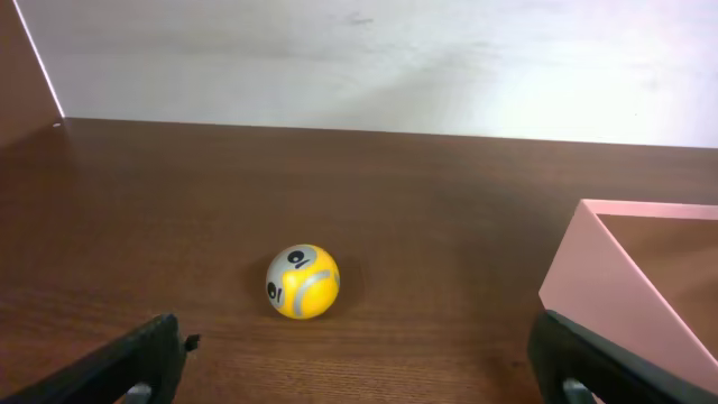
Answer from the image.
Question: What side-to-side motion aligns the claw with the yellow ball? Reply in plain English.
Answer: 4.3 cm left, approximately.

